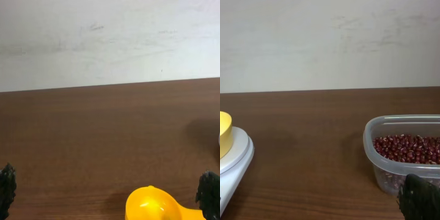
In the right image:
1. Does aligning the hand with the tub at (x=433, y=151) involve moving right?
Yes
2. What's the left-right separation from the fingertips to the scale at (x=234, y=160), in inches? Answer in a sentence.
With respect to the gripper tips, the lateral displacement of the scale at (x=234, y=160) is 5 inches left.
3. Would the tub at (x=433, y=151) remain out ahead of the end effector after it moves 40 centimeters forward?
No
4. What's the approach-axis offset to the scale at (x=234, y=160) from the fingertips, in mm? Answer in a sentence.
The approach depth from the fingertips to the scale at (x=234, y=160) is about 189 millimeters.
